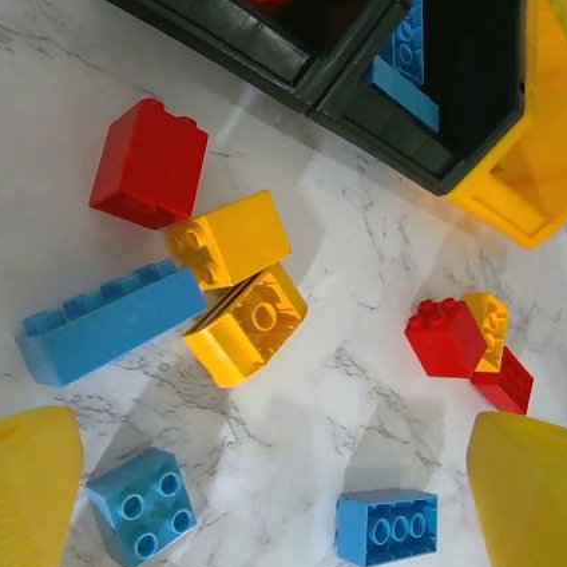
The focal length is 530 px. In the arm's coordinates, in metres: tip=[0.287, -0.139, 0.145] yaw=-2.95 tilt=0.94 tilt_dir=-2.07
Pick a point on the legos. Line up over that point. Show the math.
Legos: pixel (385, 527)
Where the gripper would land: (42, 392)
Offset right in the picture ≈ 0.174 m
Offset up in the picture ≈ -0.075 m
Picture right, in the arm's axes = (cos(yaw), sin(yaw)) = (cos(-2.95), sin(-2.95)) = (-0.982, -0.190)
Picture up, in the arm's axes = (-sin(yaw), cos(yaw)) = (0.190, -0.982)
Move = offset right * picture right + offset up * picture up = 0.174 * (-0.982, -0.190) + (-0.075) * (0.190, -0.982) = (-0.185, 0.041) m
Goal = tip + move = (0.287, -0.139) + (-0.185, 0.041) = (0.102, -0.098) m
Length of the move = sqrt((-0.185)^2 + 0.041^2) = 0.189 m
Lined up before moving (within 0.02 m)? 0.189 >= 0.02, so no
